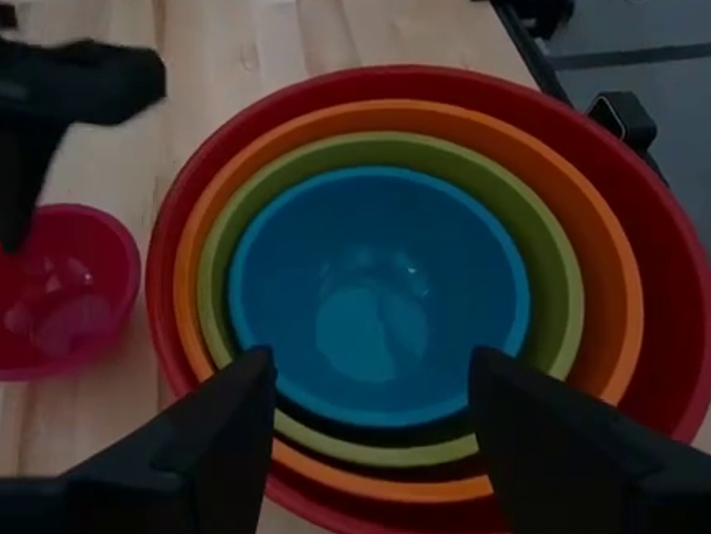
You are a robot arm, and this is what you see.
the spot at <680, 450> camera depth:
0.066 meters
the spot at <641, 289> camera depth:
0.267 meters
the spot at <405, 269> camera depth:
0.330 meters
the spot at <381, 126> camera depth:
0.316 meters
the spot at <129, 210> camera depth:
0.390 meters
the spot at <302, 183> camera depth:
0.303 meters
